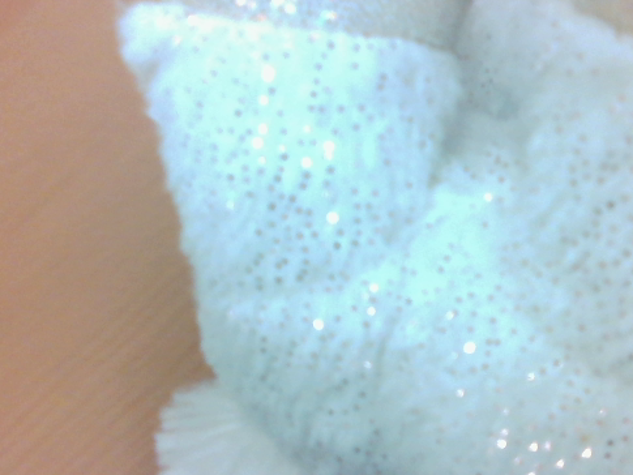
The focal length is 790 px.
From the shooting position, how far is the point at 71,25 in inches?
8.30

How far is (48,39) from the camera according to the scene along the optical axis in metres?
0.211

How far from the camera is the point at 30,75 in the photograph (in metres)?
0.210

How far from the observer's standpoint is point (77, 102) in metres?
0.210

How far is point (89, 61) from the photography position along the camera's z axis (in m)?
0.210

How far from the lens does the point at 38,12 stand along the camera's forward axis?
0.211m
